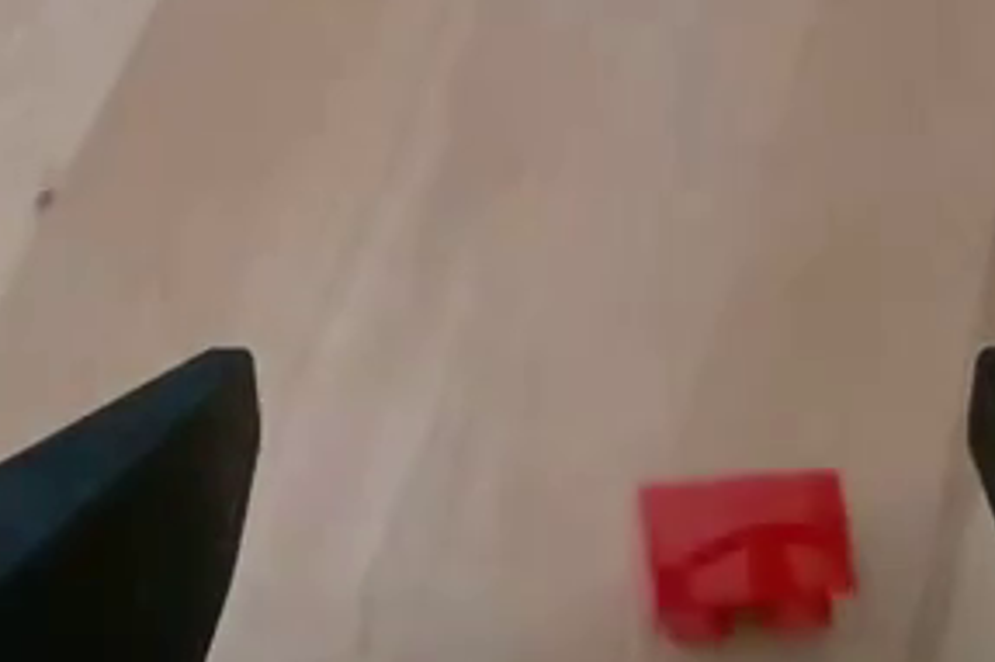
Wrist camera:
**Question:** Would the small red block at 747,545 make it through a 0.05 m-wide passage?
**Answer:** yes

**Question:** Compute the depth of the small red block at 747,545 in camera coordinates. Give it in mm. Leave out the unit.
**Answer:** 194

